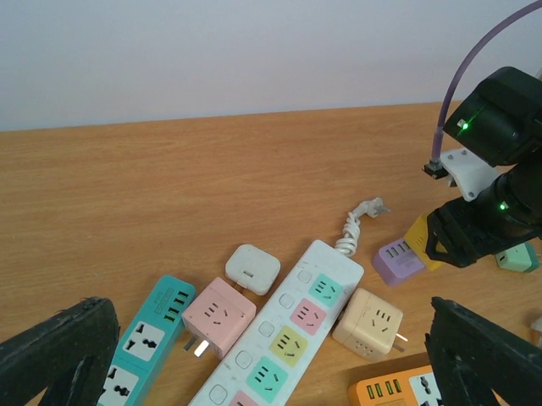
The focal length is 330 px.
Trimming a strip off just one side edge, which side, left or right, would you crop to cut out the adapter at column 217, row 317 but keep the purple power strip at column 395, row 261? Answer in JSON.
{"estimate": "left"}
If someone named the wrong side of the adapter at column 217, row 317 for the purple power strip at column 395, row 261 from the camera's view, which side would the error say: left or right? Answer in JSON.
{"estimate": "left"}
